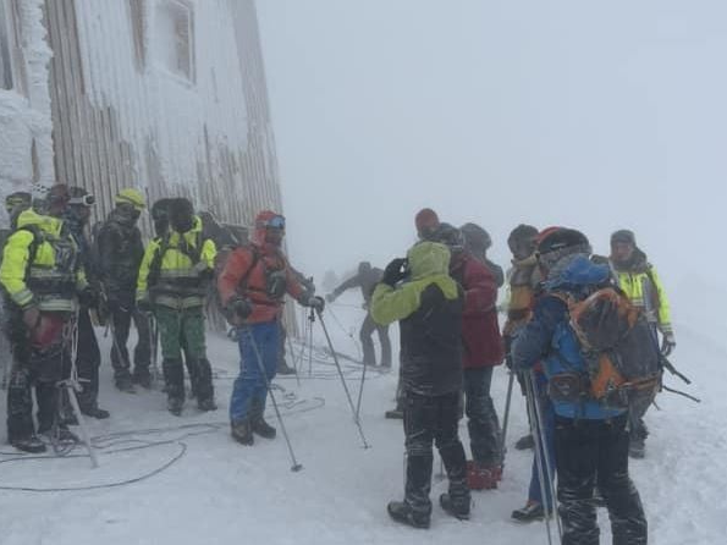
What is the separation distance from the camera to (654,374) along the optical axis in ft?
10.9

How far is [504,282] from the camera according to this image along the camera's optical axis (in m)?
6.56

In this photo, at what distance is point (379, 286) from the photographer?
14.6 feet

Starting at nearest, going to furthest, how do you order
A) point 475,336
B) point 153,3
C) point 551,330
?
1. point 551,330
2. point 475,336
3. point 153,3

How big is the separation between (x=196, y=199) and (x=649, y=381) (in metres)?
8.97

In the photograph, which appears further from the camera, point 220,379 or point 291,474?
point 220,379

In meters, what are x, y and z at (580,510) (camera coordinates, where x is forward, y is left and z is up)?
(3.44, -1.10, -1.21)

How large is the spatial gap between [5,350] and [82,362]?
168 cm

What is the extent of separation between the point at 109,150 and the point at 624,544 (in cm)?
803

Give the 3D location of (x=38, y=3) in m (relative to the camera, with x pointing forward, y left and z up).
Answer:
(8.18, 3.88, 3.21)

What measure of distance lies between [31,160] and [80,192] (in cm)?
189

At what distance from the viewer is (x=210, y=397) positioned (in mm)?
6598

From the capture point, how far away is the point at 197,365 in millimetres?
6525

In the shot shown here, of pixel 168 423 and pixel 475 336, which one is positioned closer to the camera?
pixel 475 336

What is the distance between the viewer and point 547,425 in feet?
14.6

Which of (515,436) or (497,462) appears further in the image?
(515,436)

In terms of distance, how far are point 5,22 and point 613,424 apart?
7.74 metres

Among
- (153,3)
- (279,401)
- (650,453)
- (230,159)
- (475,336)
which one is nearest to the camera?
(475,336)

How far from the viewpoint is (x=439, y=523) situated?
4337 millimetres

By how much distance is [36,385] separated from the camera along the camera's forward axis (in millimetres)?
5467

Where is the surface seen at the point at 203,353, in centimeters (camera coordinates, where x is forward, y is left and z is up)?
(649, 152, -77)

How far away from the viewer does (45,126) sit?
8.08 metres

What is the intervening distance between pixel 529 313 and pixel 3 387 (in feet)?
17.1
